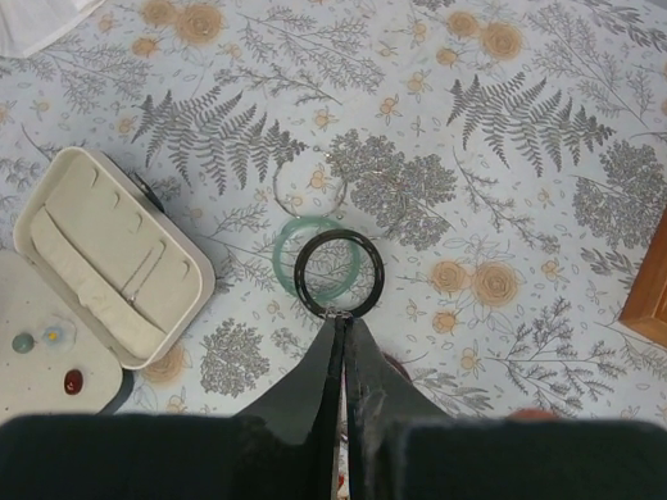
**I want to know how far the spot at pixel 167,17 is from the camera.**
Approximately 0.485 m.

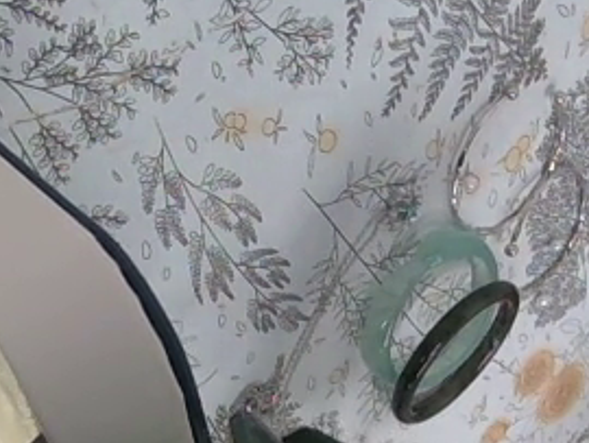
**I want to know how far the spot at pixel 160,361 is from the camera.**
Approximately 0.120 m.

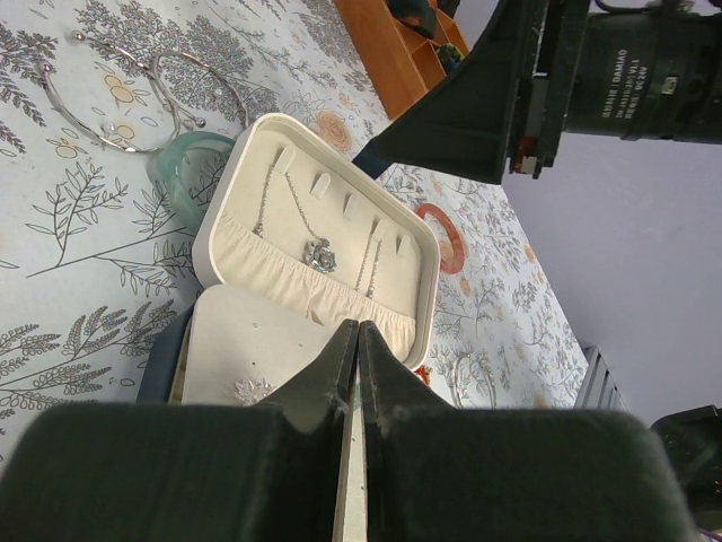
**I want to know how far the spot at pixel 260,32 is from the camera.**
Approximately 0.345 m.

